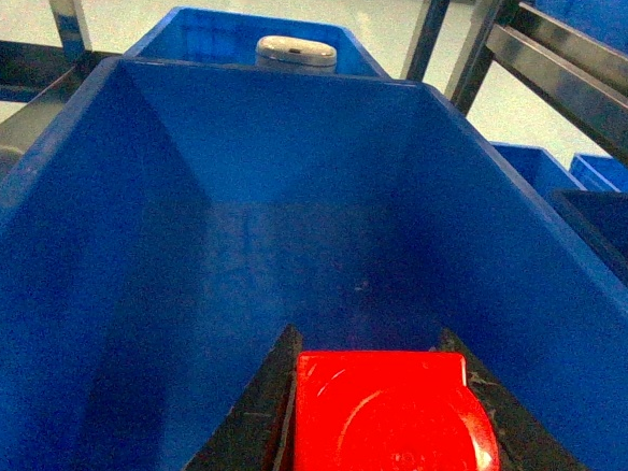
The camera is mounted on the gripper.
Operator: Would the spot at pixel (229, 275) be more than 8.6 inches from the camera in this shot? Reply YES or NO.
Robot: YES
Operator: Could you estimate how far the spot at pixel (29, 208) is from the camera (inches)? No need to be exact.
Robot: 10 inches
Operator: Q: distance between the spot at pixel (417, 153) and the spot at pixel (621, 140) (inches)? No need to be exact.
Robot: 10 inches
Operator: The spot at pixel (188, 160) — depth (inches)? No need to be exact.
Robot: 20 inches
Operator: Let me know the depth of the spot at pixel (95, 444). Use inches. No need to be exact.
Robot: 12 inches
